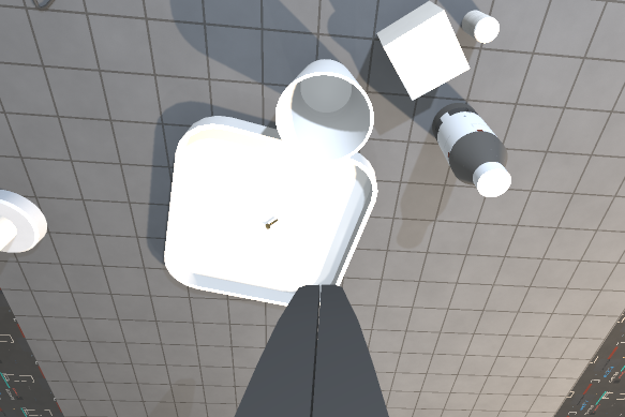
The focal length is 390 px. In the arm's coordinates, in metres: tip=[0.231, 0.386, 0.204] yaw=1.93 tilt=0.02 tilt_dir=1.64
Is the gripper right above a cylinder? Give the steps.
Cylinder: pixel (480, 26)
Spot straight below the gripper: (328, 71)
Offset right in the picture ≈ 0.144 m
Offset up in the picture ≈ 0.051 m
Picture right, in the arm's axes = (cos(yaw), sin(yaw)) = (cos(1.93), sin(1.93)) = (-0.352, 0.936)
Picture up, in the arm's axes = (-sin(yaw), cos(yaw)) = (-0.936, -0.352)
Move = offset right × picture right + offset up × picture up = 0.144 × (-0.352, 0.936) + 0.051 × (-0.936, -0.352) = (-0.098, 0.117) m
New position = tip + move = (0.231, 0.386) + (-0.098, 0.117) = (0.133, 0.503) m
Length of the move = √((-0.098)² + 0.117²) = 0.153 m
Lined up (within 0.02 m)? 0.153 ≥ 0.02, so no
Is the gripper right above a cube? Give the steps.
Cube: pixel (423, 49)
Spot straight below the gripper: (328, 71)
Offset right in the picture ≈ 0.089 m
Offset up in the picture ≈ 0.034 m
Picture right, in the arm's axes = (cos(yaw), sin(yaw)) = (cos(1.93), sin(1.93)) = (-0.352, 0.936)
Picture up, in the arm's axes = (-sin(yaw), cos(yaw)) = (-0.936, -0.352)
Move = offset right × picture right + offset up × picture up = 0.089 × (-0.352, 0.936) + 0.034 × (-0.936, -0.352) = (-0.063, 0.071) m
New position = tip + move = (0.231, 0.386) + (-0.063, 0.071) = (0.168, 0.457) m
Length of the move = √((-0.063)² + 0.071²) = 0.095 m
Lined up (within 0.02 m)? 0.095 ≥ 0.02, so no
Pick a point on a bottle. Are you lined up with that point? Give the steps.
Bottle: pixel (472, 149)
Spot straight below the gripper: (328, 71)
Offset right in the picture ≈ 0.134 m
Offset up in the picture ≈ -0.049 m
Picture right, in the arm's axes = (cos(yaw), sin(yaw)) = (cos(1.93), sin(1.93)) = (-0.352, 0.936)
Picture up, in the arm's axes = (-sin(yaw), cos(yaw)) = (-0.936, -0.352)
Move = offset right × picture right + offset up × picture up = 0.134 × (-0.352, 0.936) + (-0.049) × (-0.936, -0.352) = (-0.001, 0.143) m
New position = tip + move = (0.231, 0.386) + (-0.001, 0.143) = (0.230, 0.529) m
Length of the move = √((-0.001)² + 0.143²) = 0.143 m
Lined up (within 0.02 m)? 0.143 ≥ 0.02, so no
